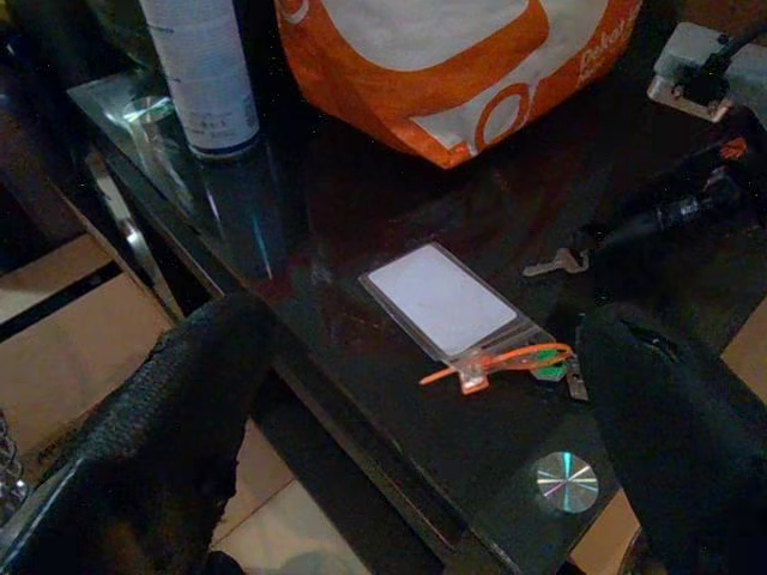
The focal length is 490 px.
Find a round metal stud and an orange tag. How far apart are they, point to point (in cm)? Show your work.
Round metal stud: pixel (567, 483), depth ≈ 23.2 cm
Orange tag: pixel (499, 361), depth ≈ 25.6 cm
Offset across the image ≈ 6.1 cm
Depth offset = 25.6 - 23.2 = 2.4 cm
Straight-line distance = √(offset across the image² + depth offset²) = √(6.1² + 2.4²) = 6.6 cm
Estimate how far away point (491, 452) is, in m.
0.243
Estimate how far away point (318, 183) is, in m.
0.384
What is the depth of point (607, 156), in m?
0.394
